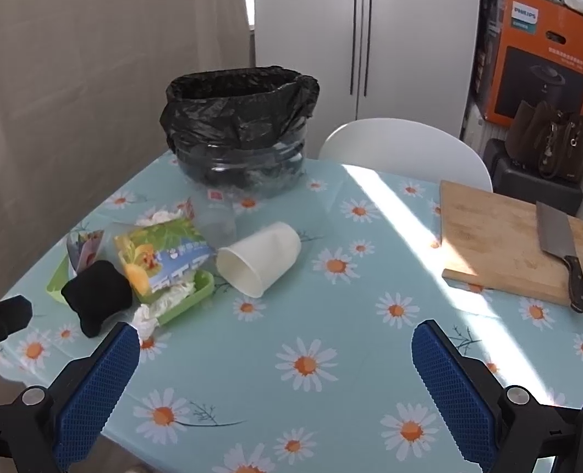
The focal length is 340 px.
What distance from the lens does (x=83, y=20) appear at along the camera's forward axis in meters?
0.565

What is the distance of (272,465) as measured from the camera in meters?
0.254

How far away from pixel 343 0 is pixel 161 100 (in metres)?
0.880

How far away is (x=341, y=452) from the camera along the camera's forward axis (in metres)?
0.265

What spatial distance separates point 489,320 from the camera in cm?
37.6

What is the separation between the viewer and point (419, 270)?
0.446 m

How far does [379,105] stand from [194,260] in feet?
4.332

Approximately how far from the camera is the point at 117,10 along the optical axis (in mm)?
651

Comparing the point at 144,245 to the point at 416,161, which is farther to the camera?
the point at 416,161

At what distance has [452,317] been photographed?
38.3cm

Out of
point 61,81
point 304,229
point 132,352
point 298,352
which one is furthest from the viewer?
point 61,81

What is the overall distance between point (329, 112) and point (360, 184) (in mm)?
1032

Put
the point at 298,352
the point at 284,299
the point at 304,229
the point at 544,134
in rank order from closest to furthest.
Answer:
the point at 298,352, the point at 284,299, the point at 304,229, the point at 544,134

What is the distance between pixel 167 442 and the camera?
0.263 m

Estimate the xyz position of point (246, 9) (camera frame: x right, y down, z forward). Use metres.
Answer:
(-0.186, -1.015, 1.254)

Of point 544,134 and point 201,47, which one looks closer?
point 544,134

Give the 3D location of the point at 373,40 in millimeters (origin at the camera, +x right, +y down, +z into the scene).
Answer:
(360, -832, 1241)

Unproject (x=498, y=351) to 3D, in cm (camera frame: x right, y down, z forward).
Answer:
(25.3, 14.0, 34.0)

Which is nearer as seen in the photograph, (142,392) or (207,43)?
(142,392)

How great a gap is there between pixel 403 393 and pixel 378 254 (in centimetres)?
21.1

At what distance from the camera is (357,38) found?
4.123 ft

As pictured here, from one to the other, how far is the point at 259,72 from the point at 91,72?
0.434 m

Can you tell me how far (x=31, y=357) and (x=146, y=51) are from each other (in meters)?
0.852
